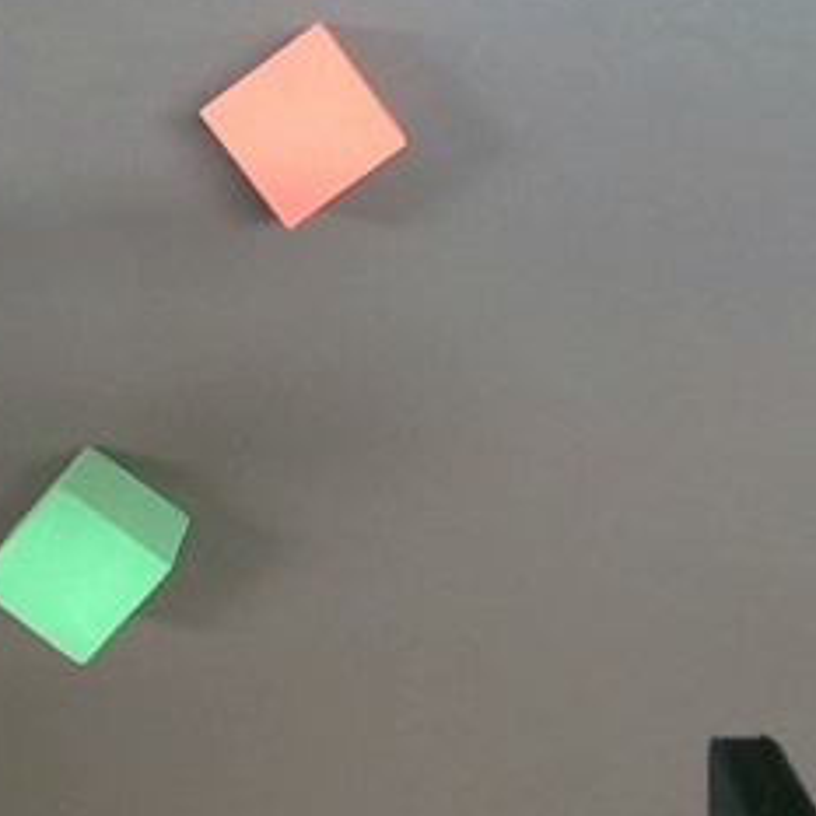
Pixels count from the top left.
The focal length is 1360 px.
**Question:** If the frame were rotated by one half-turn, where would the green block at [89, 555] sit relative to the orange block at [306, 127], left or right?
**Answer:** Right.

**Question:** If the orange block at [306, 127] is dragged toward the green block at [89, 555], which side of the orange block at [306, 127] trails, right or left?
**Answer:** Right.

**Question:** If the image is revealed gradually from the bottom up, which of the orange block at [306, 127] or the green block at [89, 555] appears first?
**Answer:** The green block.

